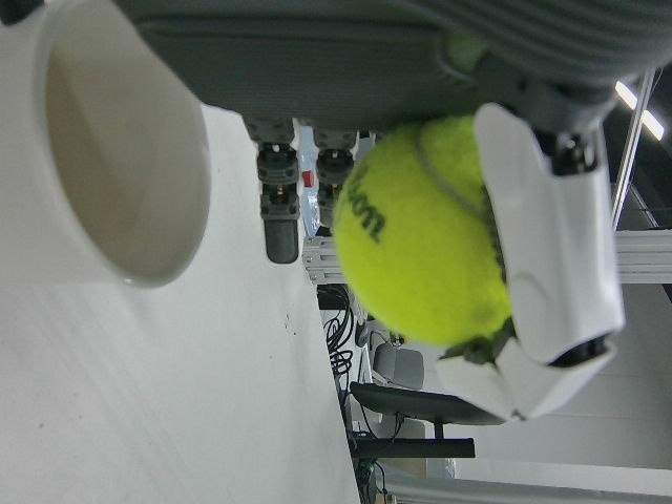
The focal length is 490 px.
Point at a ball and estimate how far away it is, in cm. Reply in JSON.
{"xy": [416, 251], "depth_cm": 10.4}
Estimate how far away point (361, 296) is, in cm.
11.9
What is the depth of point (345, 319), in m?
0.882
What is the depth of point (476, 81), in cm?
7.9
